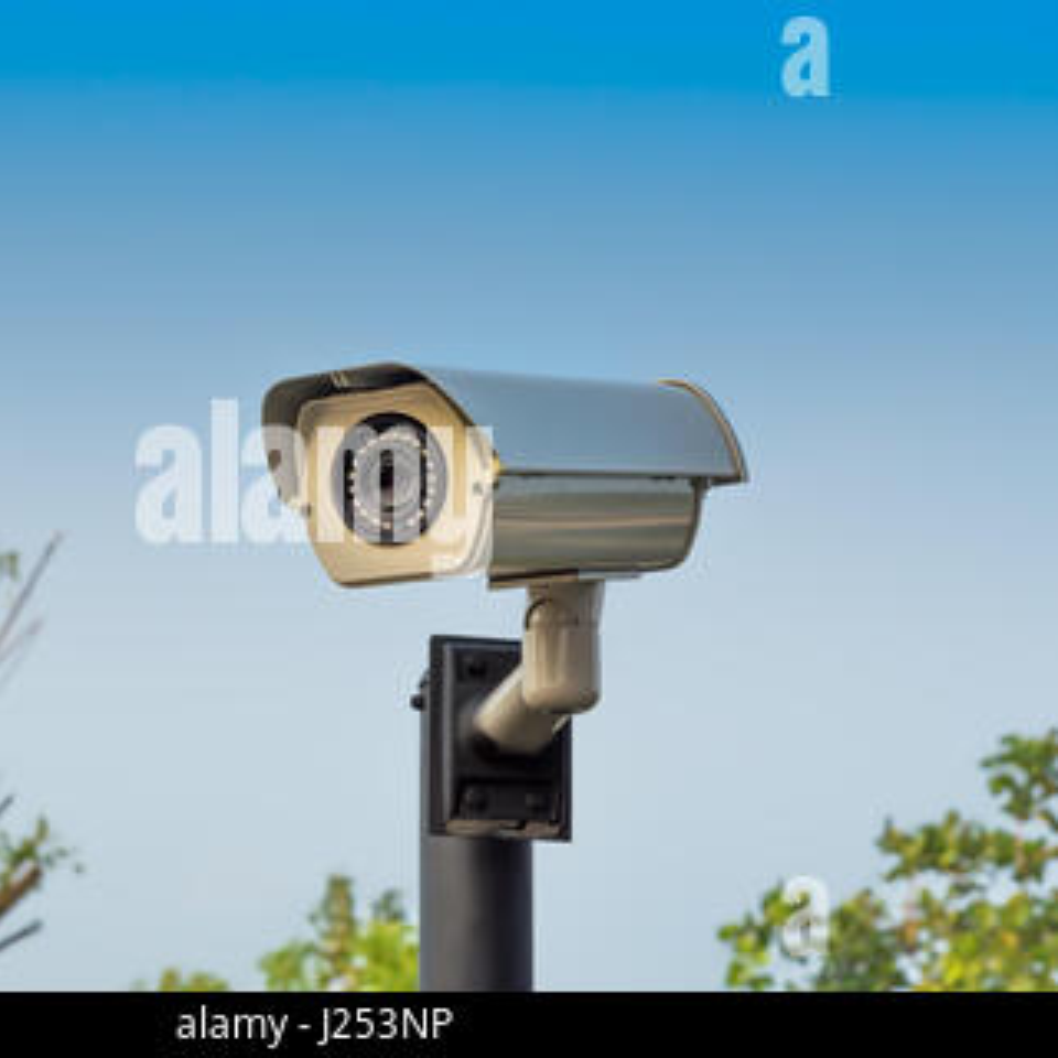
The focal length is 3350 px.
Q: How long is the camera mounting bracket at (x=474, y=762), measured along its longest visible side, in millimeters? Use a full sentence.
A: The actual length of the camera mounting bracket at (x=474, y=762) is close to 138 mm.
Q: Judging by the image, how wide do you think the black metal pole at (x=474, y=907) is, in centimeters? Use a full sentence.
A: Width-wise, the black metal pole at (x=474, y=907) comes in at 7.1 cm.
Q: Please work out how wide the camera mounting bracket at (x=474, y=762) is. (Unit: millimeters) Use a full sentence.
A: From the image, the width of the camera mounting bracket at (x=474, y=762) is estimated at 98 mm.
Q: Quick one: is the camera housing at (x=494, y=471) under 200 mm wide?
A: yes
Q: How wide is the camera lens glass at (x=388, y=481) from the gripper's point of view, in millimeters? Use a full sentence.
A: A grasp on the camera lens glass at (x=388, y=481) requires a jaw opening of about 71 mm.
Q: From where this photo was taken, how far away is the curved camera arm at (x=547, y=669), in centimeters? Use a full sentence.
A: The camera is separated from the curved camera arm at (x=547, y=669) by 205.2 cm.
